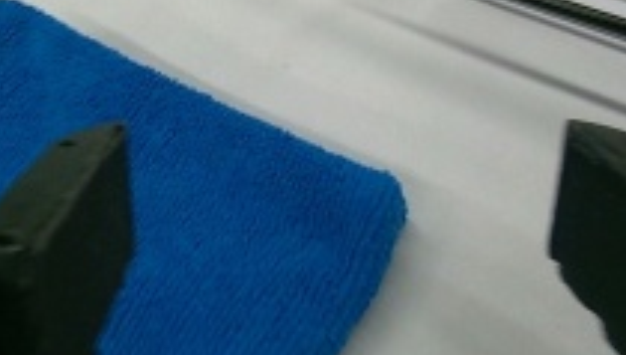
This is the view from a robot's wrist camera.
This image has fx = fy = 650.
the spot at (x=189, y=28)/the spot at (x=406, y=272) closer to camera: spot at (x=406, y=272)
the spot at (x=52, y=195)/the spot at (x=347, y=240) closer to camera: spot at (x=52, y=195)
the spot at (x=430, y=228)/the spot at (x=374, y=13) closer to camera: spot at (x=430, y=228)
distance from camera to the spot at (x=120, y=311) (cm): 15
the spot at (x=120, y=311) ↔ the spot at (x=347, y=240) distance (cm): 6
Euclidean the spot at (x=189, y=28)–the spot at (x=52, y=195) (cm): 15
